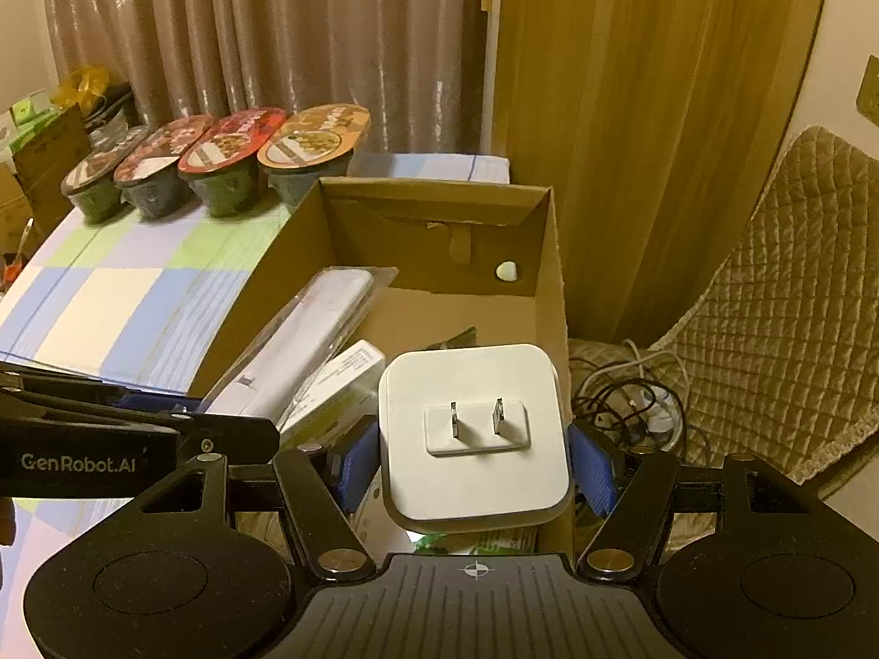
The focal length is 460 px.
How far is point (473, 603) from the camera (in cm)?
5.0
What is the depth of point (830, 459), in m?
0.401
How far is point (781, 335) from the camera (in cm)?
54.6
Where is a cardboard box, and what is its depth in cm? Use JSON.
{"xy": [447, 236], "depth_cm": 41.5}
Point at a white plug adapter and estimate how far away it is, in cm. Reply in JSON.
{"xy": [475, 454], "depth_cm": 11.5}
